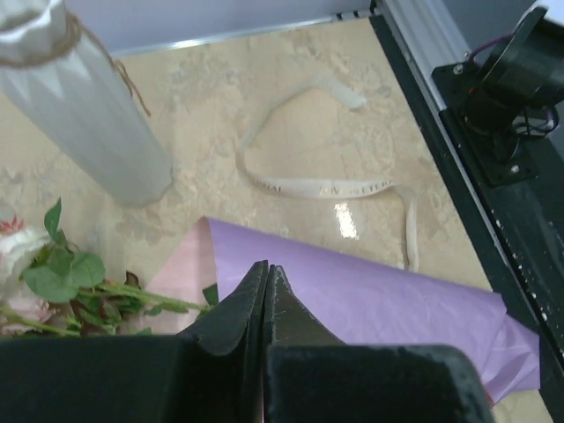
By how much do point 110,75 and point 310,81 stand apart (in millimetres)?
296

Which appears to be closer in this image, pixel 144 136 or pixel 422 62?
pixel 144 136

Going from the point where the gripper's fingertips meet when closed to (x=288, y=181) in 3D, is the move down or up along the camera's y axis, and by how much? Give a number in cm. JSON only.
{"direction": "up", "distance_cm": 6.4}

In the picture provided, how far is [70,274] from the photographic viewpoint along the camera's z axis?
0.337 metres

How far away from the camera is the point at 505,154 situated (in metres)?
0.439

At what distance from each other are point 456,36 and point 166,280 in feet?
1.831

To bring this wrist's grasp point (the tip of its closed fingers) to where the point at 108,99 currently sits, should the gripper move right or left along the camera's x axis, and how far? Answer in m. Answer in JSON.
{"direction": "left", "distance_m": 0.141}

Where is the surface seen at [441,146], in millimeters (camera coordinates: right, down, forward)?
(209, -92, 466)

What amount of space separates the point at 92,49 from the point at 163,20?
335 mm

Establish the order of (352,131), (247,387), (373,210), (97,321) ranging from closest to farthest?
(247,387) → (97,321) → (373,210) → (352,131)

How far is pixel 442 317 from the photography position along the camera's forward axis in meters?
0.314

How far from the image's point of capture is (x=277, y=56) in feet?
1.711

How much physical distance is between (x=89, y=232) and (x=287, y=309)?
39.8 cm

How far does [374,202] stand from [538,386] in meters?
0.245

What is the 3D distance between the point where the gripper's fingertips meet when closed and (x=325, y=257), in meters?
0.178

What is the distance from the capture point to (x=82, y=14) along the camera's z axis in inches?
19.77

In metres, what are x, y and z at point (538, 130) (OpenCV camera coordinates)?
(0.329, -0.110, 0.446)

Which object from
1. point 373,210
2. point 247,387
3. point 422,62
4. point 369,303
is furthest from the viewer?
point 422,62

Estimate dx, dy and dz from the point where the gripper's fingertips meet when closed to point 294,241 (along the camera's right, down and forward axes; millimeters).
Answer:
(15, 2, 183)

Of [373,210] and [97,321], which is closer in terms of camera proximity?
[97,321]

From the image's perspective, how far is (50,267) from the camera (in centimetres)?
33.2

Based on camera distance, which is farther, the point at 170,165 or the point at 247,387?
the point at 170,165

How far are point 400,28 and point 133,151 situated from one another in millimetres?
454

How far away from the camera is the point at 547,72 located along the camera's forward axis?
33.9 centimetres

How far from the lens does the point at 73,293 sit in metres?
0.336

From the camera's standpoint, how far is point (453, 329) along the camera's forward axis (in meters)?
0.313

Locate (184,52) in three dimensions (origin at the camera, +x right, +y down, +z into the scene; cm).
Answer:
(-15.8, -24.8, 52.2)
